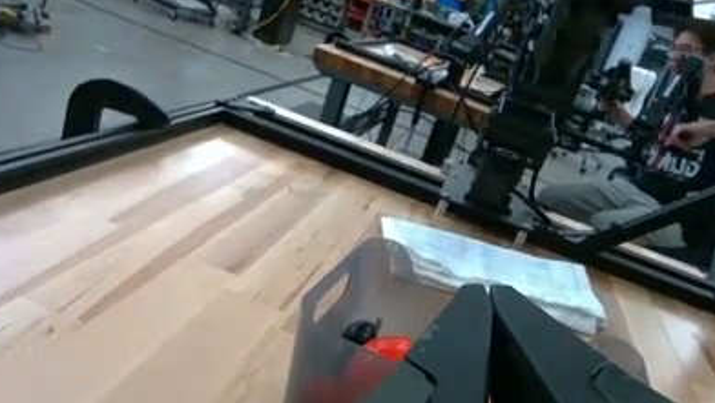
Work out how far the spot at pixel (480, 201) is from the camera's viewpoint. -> The spot at pixel (480, 201) sits about 74 centimetres away.
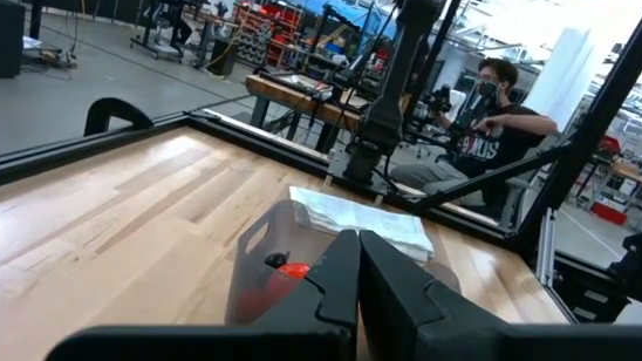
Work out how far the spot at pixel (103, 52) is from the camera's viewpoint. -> The spot at pixel (103, 52) sits about 496 centimetres away.
